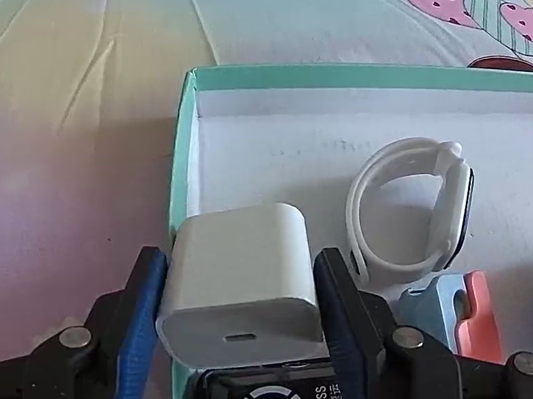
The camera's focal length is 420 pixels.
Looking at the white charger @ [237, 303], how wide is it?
To fit around the white charger @ [237, 303], the fingers should spread 37mm.

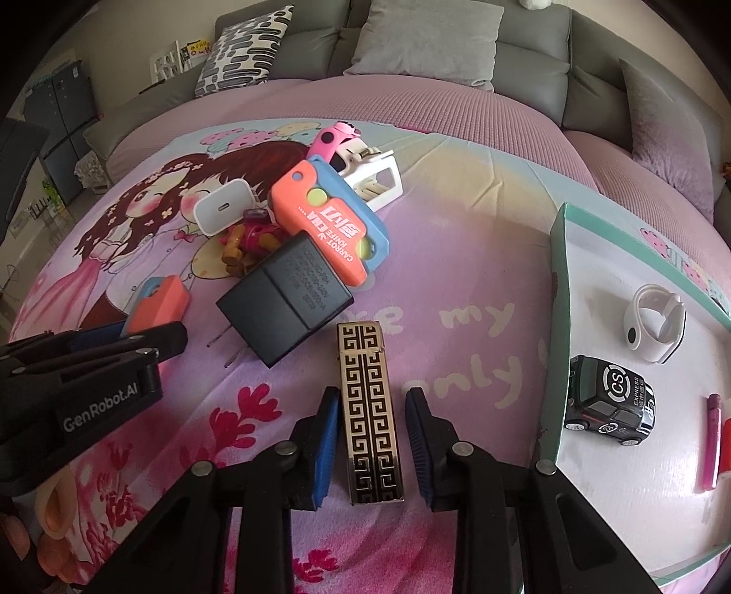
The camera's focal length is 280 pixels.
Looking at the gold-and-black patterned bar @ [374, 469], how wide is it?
To fit around the gold-and-black patterned bar @ [374, 469], the fingers should spread 19mm.

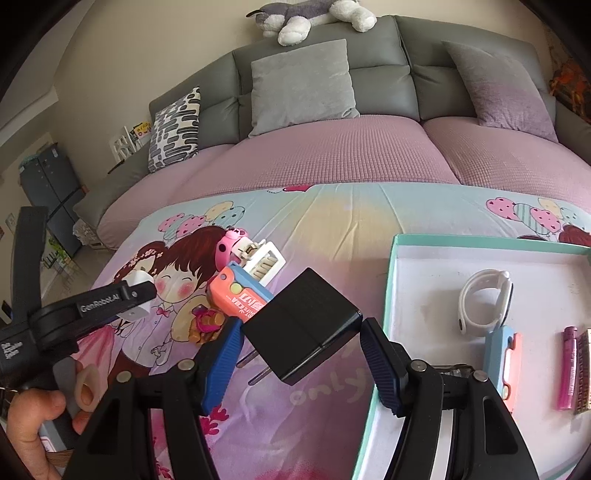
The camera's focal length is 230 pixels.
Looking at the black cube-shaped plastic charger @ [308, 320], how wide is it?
To fit around the black cube-shaped plastic charger @ [308, 320], the fingers should spread 48mm.

